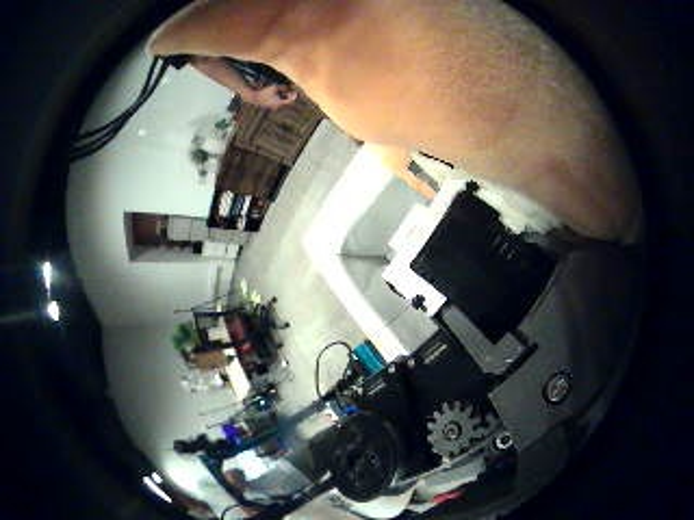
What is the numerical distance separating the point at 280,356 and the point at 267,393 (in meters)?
1.058

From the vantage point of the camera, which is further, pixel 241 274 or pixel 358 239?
pixel 241 274

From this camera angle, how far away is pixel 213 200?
1.730 metres

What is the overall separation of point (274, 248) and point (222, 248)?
4.799 ft

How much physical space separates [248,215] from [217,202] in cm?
52.1

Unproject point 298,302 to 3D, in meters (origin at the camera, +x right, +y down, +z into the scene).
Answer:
(-0.509, 0.520, 1.769)

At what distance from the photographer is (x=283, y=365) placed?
1.931m

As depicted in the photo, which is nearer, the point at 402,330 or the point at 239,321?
the point at 402,330

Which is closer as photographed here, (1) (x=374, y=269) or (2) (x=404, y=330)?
(2) (x=404, y=330)

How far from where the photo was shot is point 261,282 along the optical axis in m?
2.362

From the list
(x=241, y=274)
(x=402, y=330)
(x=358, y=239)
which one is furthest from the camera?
(x=241, y=274)

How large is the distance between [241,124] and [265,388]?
381.7cm

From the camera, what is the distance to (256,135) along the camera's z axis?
139.4cm

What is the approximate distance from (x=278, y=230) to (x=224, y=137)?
137.3 centimetres

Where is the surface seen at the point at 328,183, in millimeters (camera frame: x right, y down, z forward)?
(-148, -720, 1534)

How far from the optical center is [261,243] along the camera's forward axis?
239.3 centimetres

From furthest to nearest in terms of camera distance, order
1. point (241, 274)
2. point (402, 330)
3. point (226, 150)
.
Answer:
point (241, 274) → point (226, 150) → point (402, 330)

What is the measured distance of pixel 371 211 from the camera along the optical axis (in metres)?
0.202

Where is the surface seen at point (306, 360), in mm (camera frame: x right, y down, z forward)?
(-423, 1212, 1673)

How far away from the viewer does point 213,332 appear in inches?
73.28

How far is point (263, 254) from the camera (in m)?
2.330

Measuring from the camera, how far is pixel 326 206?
17.74 inches

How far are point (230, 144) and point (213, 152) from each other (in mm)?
285
